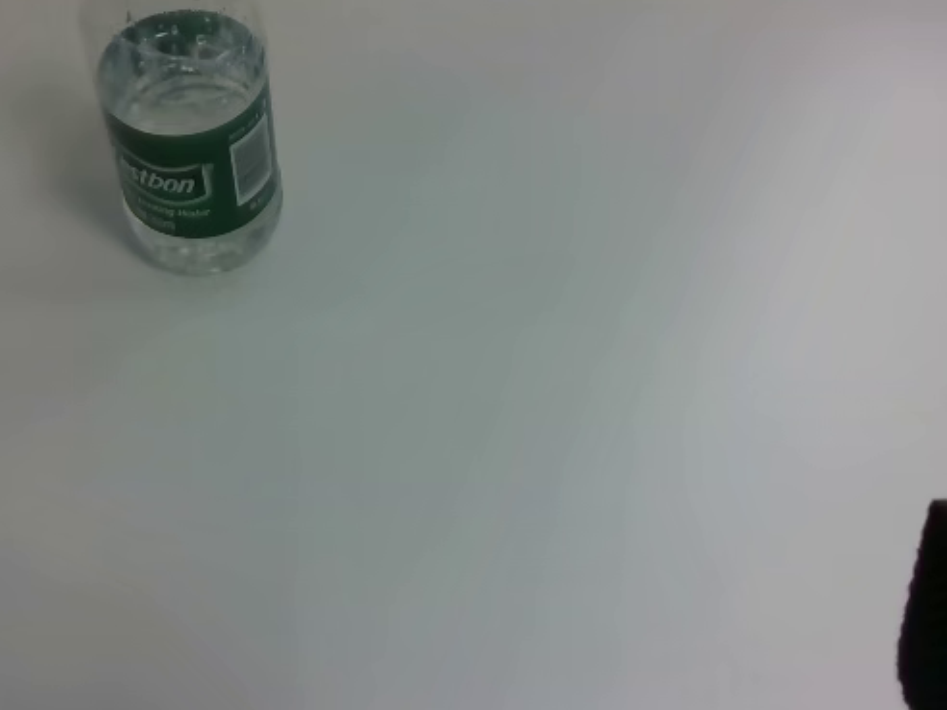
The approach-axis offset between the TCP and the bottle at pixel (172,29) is 11 inches.
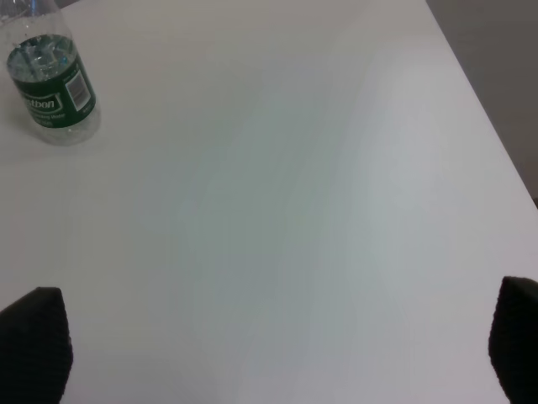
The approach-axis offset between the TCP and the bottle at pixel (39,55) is 12 inches.
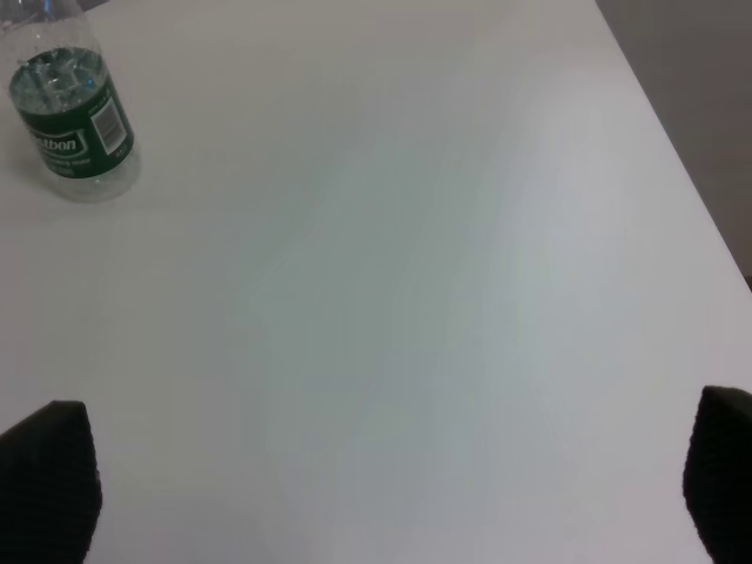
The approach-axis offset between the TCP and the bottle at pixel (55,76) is 12 inches.
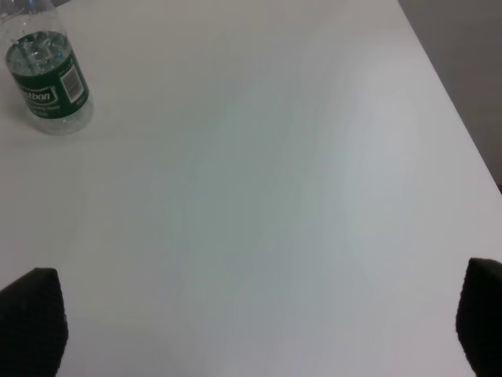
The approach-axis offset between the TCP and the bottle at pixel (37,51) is 12 inches.
